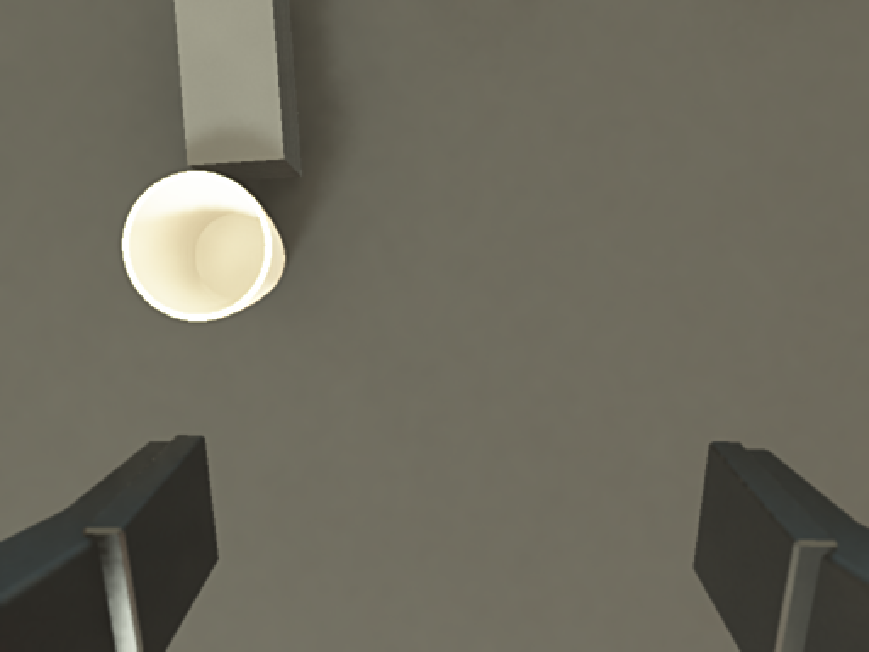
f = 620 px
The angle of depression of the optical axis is 88 deg.
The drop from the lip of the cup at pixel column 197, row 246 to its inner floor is 4 cm.
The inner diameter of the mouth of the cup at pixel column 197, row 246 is 4 cm.
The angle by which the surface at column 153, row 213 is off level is 84 deg.
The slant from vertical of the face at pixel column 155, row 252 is 7 deg.
